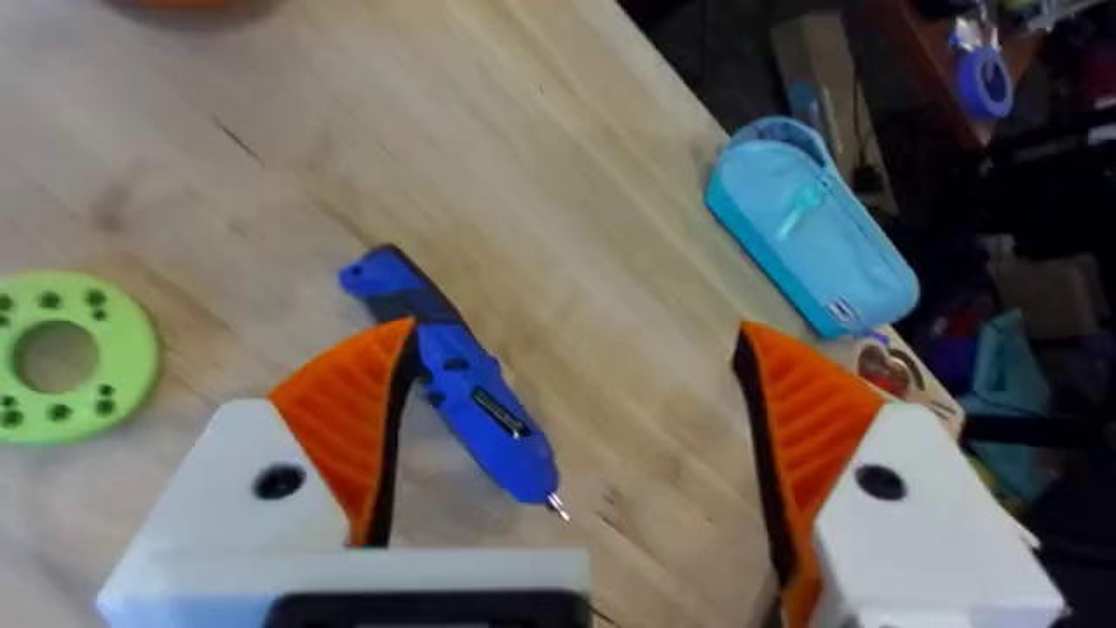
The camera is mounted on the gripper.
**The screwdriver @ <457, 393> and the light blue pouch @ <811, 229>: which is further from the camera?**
The light blue pouch.

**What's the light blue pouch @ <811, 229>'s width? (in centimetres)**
10.6 cm.

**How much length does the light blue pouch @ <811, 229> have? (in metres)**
0.239 m.

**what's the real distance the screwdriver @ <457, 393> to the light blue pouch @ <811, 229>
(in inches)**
14.0 in.

